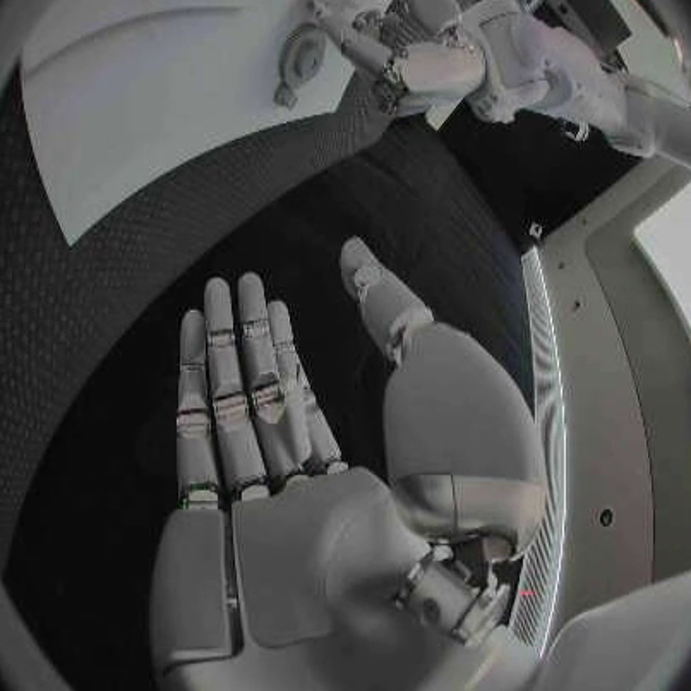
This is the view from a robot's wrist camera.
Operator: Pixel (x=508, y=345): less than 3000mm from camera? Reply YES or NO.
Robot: YES.
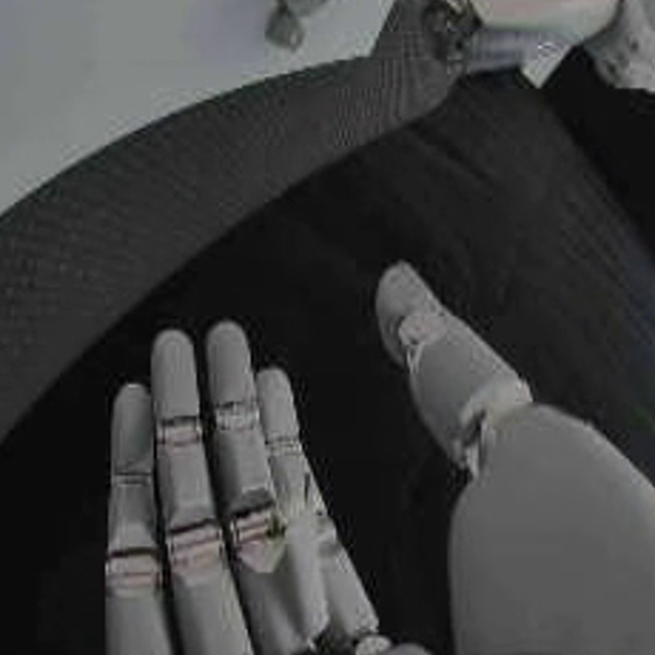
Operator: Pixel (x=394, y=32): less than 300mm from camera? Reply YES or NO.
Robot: NO.
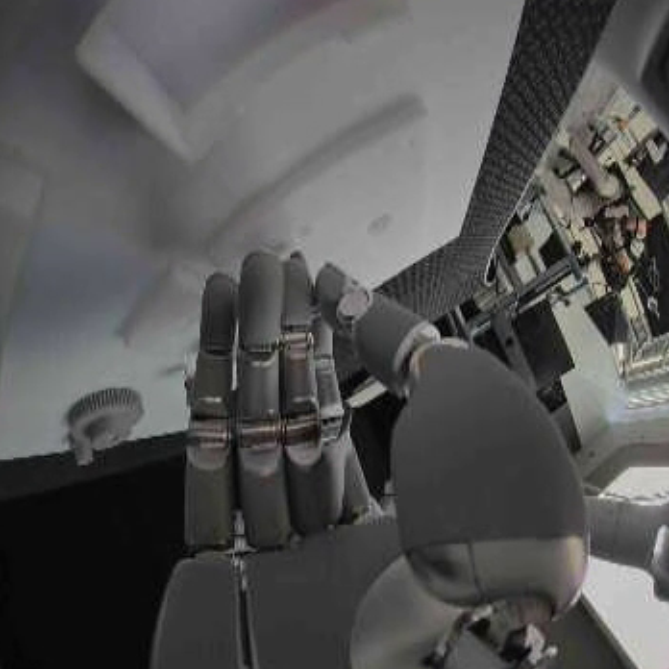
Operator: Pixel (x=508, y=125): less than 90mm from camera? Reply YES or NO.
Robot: NO.
